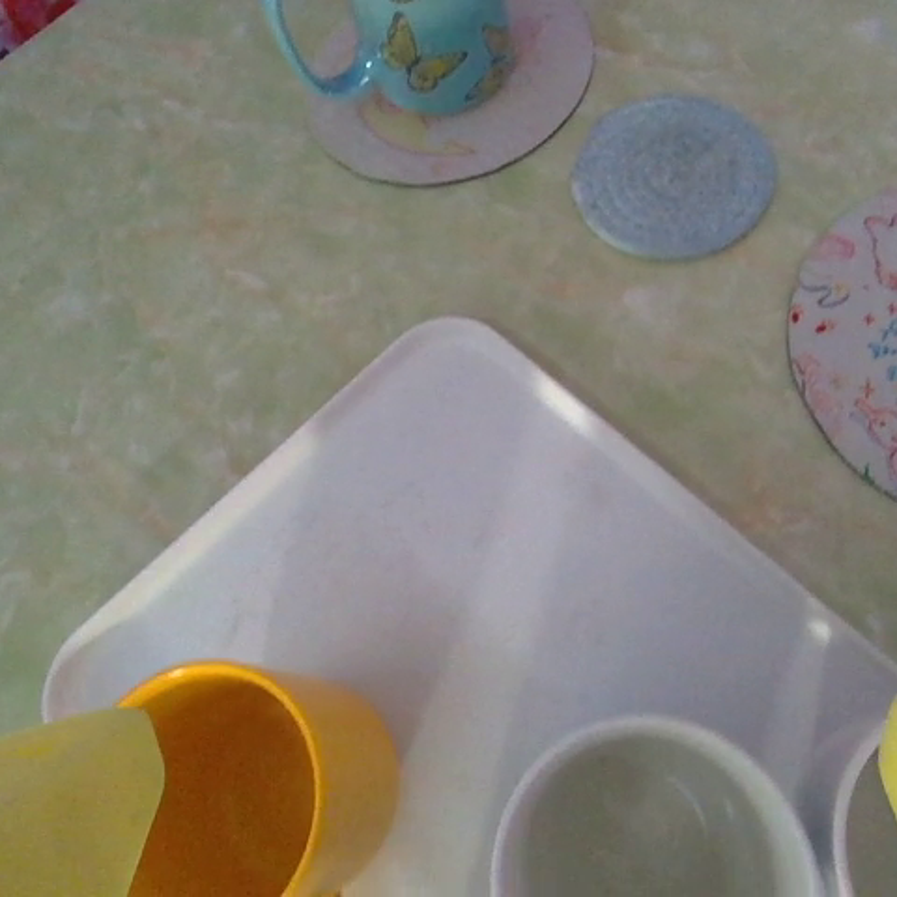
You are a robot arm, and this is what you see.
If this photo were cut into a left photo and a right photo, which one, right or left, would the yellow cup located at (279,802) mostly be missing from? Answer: right
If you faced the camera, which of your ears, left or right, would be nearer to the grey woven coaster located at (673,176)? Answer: left
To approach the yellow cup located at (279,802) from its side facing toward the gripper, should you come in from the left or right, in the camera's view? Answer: right
